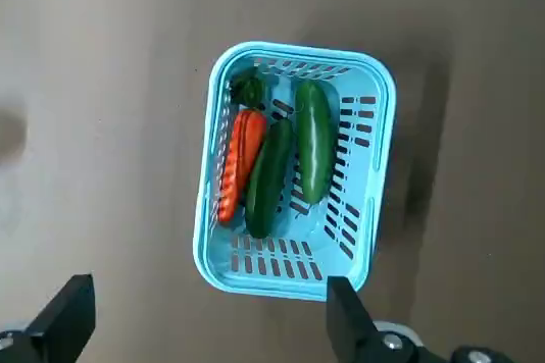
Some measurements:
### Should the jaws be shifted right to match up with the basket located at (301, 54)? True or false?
True.

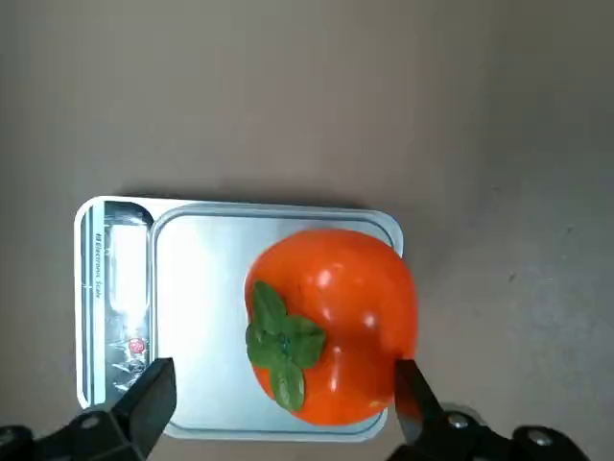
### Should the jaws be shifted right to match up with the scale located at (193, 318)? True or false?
False.

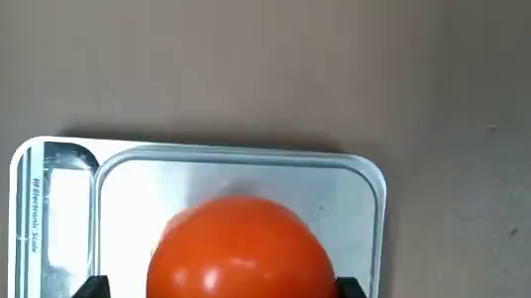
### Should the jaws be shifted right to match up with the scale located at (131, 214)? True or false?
False.

